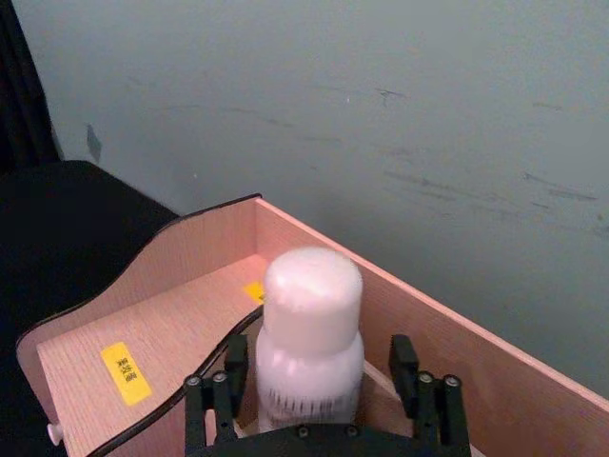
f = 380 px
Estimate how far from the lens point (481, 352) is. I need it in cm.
Maybe 18.4 centimetres.

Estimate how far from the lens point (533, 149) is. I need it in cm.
Maybe 22.3 centimetres.

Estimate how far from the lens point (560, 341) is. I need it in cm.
Maybe 25.3 centimetres.

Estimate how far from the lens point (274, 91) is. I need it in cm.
Maybe 35.0 centimetres.

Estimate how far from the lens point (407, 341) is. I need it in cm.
Maybe 15.7 centimetres.

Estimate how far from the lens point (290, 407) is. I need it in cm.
Maybe 13.7 centimetres.

